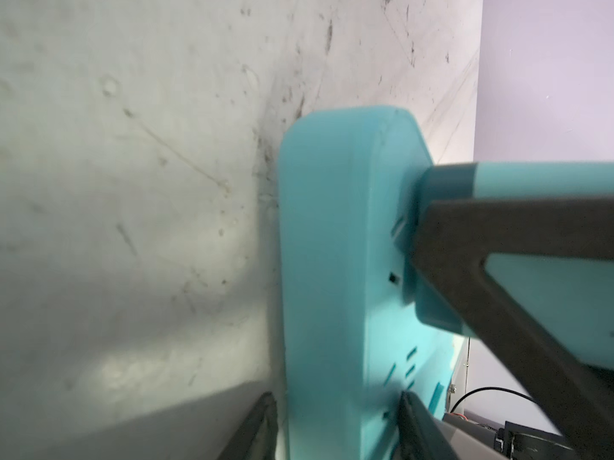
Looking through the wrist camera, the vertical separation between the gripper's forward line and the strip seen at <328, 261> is 5.2 cm up.
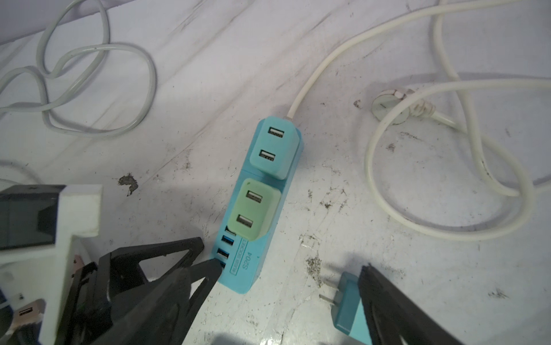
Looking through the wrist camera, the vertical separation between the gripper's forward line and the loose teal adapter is 8.8 cm down.
